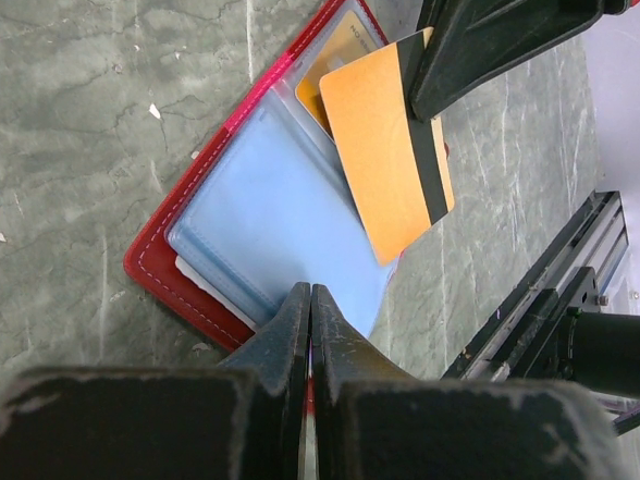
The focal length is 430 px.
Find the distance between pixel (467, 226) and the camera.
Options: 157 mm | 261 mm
261 mm
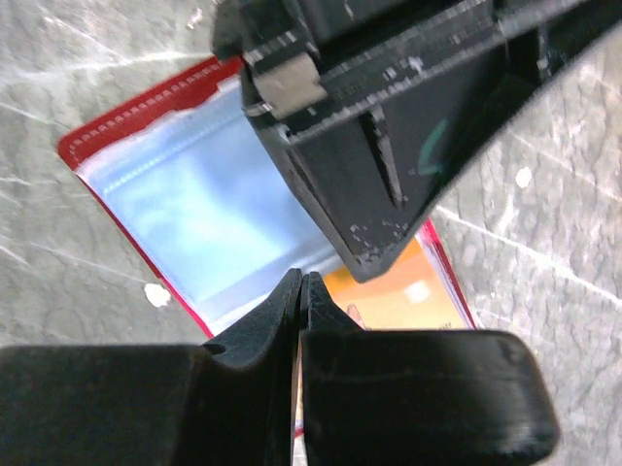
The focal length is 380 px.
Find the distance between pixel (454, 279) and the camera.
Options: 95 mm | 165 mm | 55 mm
165 mm
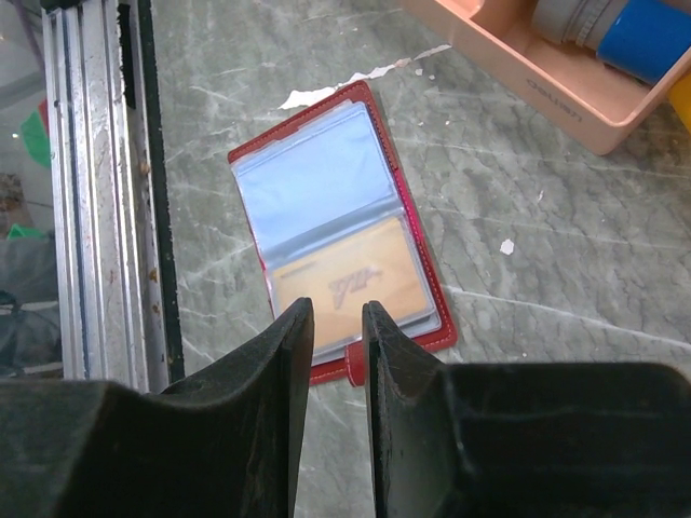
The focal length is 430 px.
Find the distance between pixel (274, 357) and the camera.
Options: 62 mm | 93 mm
93 mm
